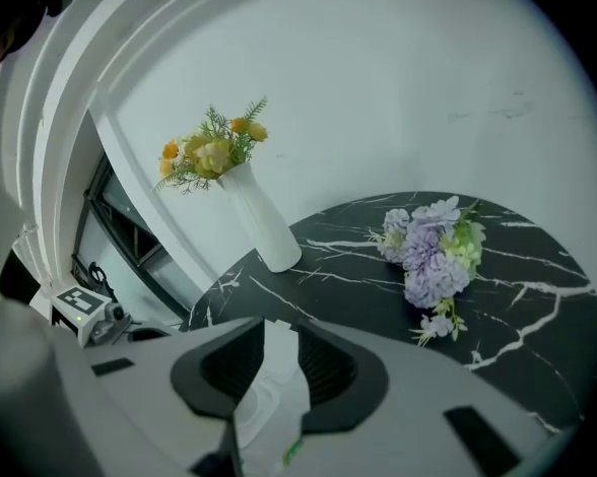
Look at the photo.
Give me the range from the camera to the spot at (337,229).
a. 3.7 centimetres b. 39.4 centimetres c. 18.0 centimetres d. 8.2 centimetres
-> b
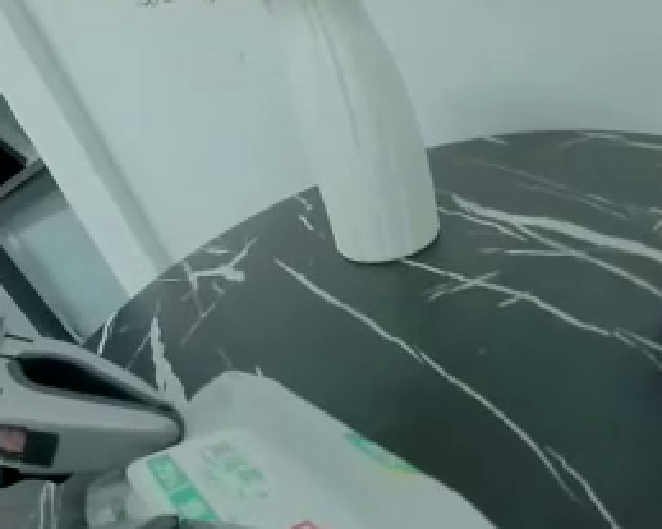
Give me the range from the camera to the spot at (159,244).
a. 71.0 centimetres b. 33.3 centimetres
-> a
